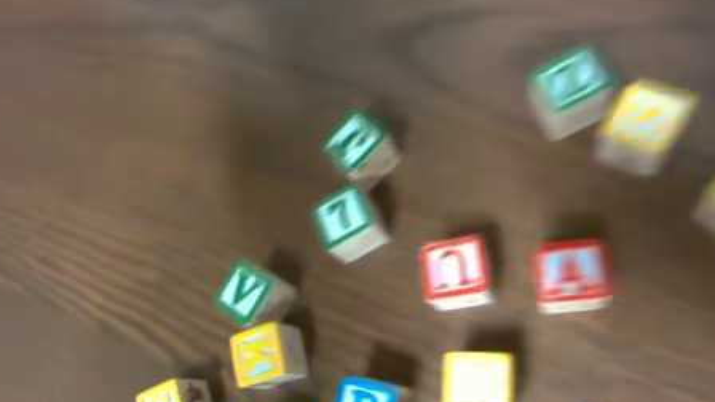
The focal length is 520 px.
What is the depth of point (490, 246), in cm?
28.9
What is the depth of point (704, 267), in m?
0.253
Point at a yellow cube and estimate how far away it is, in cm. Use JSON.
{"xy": [476, 370], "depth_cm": 24.7}
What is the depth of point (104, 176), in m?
0.400
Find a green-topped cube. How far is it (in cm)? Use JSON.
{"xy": [572, 85], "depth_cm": 26.5}
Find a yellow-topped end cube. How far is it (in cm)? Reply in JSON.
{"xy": [643, 125], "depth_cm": 24.8}
